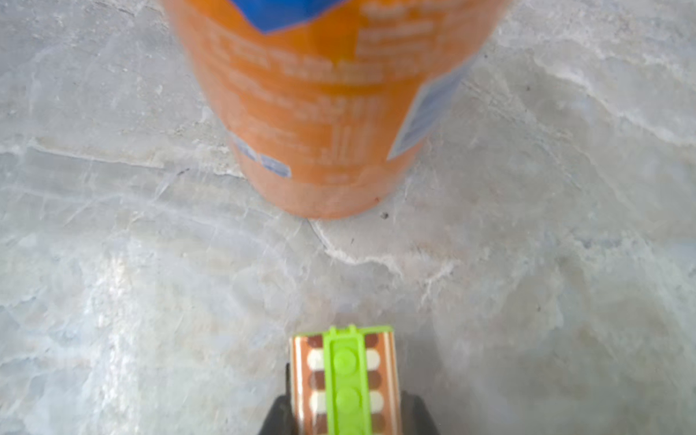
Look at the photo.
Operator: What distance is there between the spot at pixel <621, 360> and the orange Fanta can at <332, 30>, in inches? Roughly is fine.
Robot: 6
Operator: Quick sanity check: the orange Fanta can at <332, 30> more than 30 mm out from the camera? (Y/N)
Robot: Y
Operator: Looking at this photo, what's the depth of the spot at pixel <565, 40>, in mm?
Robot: 166
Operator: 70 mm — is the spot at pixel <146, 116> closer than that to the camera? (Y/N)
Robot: N
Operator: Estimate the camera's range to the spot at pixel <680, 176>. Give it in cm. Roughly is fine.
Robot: 16
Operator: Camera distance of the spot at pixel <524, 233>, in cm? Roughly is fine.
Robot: 14
